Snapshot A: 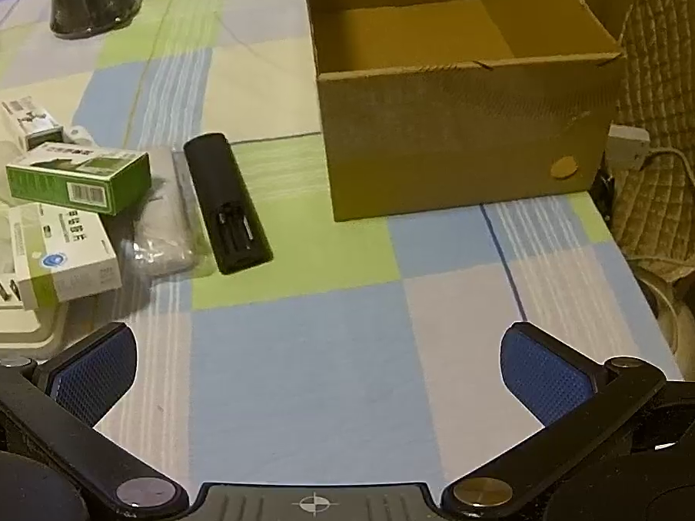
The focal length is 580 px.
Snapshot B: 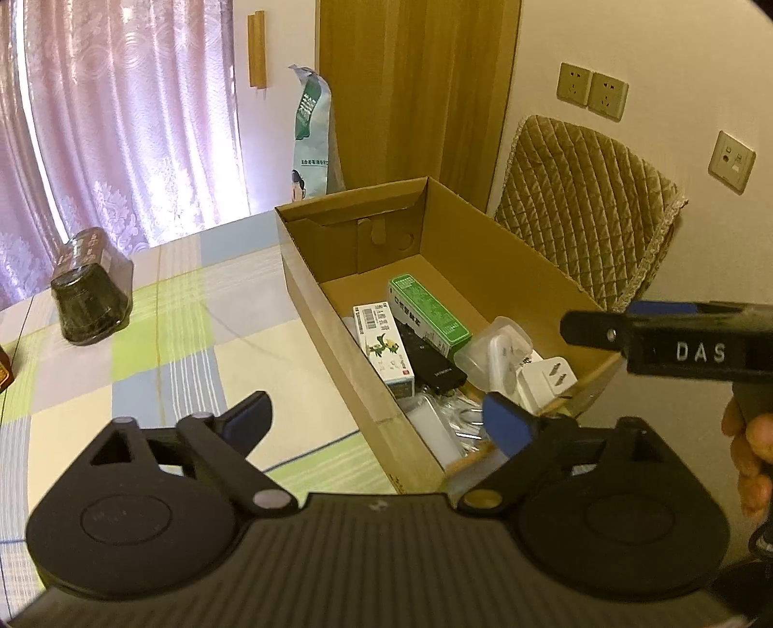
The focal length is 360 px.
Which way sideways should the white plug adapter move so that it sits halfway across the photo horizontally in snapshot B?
Left
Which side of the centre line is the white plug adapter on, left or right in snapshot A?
Left
